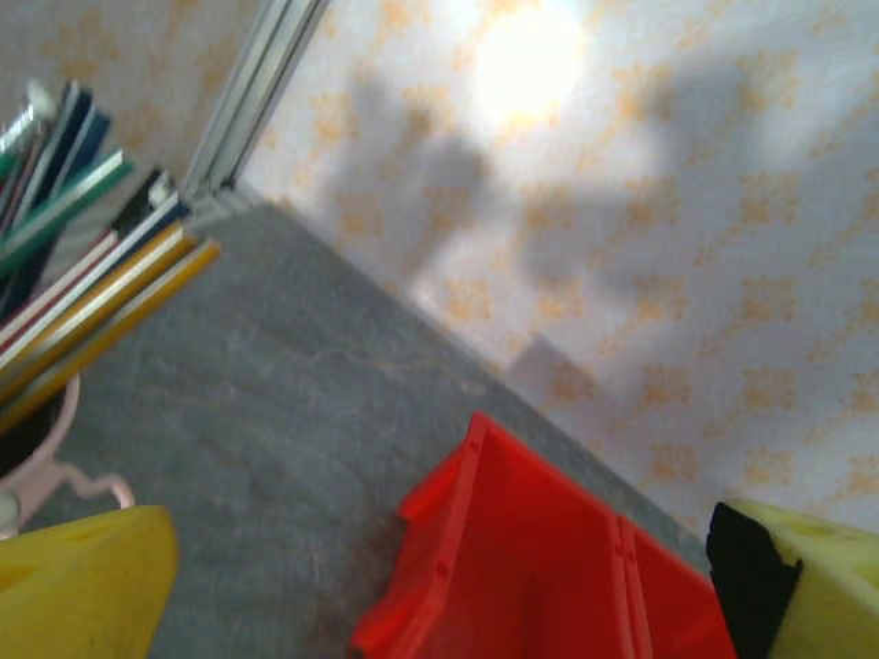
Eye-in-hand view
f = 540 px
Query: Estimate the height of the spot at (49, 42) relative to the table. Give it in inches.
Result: Approx. 4in
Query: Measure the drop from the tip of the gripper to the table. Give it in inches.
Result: Approx. 7in
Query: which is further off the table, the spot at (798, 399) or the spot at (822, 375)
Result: The spot at (822, 375)
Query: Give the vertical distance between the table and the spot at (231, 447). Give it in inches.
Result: Approx. 0in
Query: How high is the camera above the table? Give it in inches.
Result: Approx. 10in
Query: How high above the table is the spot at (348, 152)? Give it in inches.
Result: Approx. 3in
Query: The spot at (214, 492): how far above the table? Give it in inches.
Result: Approx. 0in
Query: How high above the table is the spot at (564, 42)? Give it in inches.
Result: Approx. 11in
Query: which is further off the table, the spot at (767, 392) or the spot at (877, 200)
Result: The spot at (877, 200)
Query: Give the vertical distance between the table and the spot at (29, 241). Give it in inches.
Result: Approx. 5in
